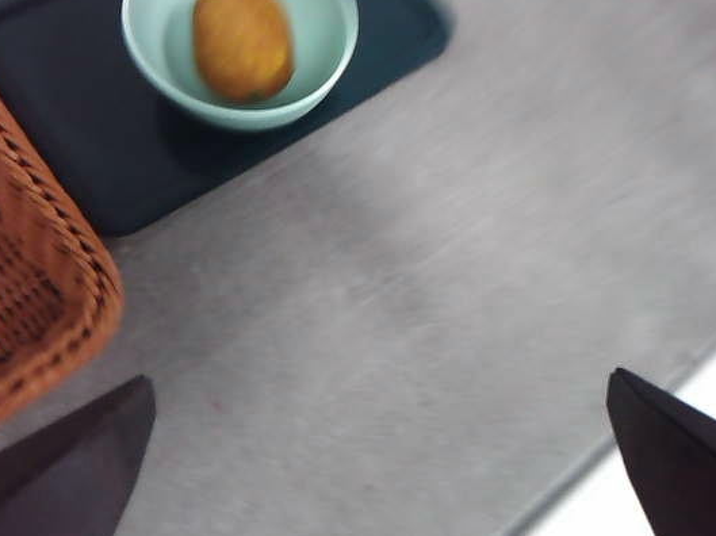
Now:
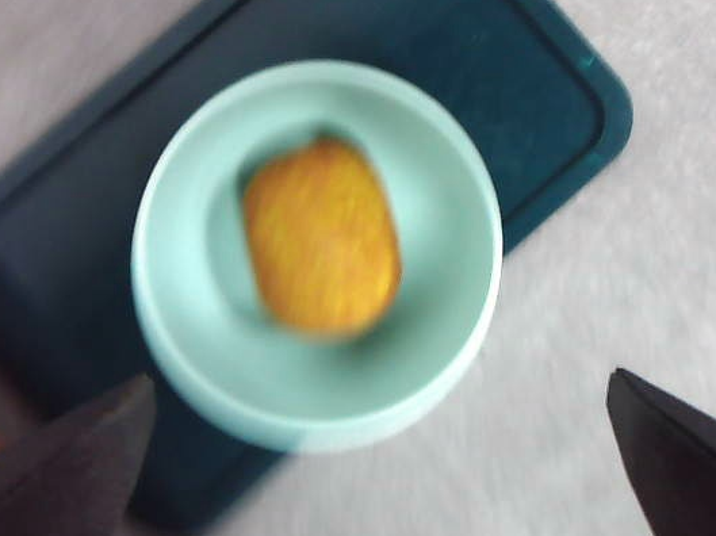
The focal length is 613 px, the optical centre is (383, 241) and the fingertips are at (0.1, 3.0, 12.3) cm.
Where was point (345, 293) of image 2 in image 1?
[255, 54]
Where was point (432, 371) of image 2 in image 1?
[294, 99]
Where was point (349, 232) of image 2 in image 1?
[261, 19]
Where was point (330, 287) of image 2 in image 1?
[245, 48]
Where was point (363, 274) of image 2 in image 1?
[268, 46]
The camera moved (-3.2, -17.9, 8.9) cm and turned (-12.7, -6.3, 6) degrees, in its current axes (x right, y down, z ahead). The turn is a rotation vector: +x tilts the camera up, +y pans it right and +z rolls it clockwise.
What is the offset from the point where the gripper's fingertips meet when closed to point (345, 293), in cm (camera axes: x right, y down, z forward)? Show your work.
Match in image 1: (255, 54)
Lens distortion: small
Corrected for the turn = (255, 54) rotated by (12.7, 6.3, -6) degrees = (288, -90)
Parallax in y = -90 − 293 = -383 px
Pixels from centre = -90 − 241 = -331 px
Depth = (focal length × move down − pixels from centre × move ahead) / parallax = (613 × (-17.9) − (-331) × 8.9) / (-383) = (-10972.7 − (-2945.9)) / (-383) = -8026.8 / (-383) = 21.0 cm
Right of the camera = (x − centre x) × depth / focal length = (345 − 383) × 21.0 / 613 = -1.3 cm
Down from the camera = (y − centre y) × depth / focal length = (293 − 241) × 21.0 / 613 = 1.8 cm
Offset = (right, down, depth) − fingertips = (-1.3, 1.8, 21.0) − (0.1, 3.0, 12.3) = (-1.4, -1.2, 8.7) cm
If I closed now, would that point be between the fingertips? no
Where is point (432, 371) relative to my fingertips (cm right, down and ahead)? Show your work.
Match in image 1: (294, 99)
Lens distortion: small
Corrected for the turn = (294, 99) rotated by (12.7, 6.3, -6) degrees = (335, -44)
Parallax in y = -44 − 371 = -415 px
Pixels from centre = -44 − 241 = -285 px
Depth = (focal length × move down − pixels from centre × move ahead) / parallax = (613 × (-17.9) − (-285) × 8.9) / (-415) = (-10972.7 − (-2536.5)) / (-415) = -8436.2 / (-415) = 20.3 cm
Right of the camera = (x − centre x) × depth / focal length = (432 − 383) × 20.3 / 613 = 1.6 cm
Down from the camera = (y − centre y) × depth / focal length = (371 − 241) × 20.3 / 613 = 4.3 cm
Offset = (right, down, depth) − fingertips = (1.6, 4.3, 20.3) − (0.1, 3.0, 12.3) = (1.5, 1.3, 8.0) cm
If I closed now, would that point be between the fingertips? no
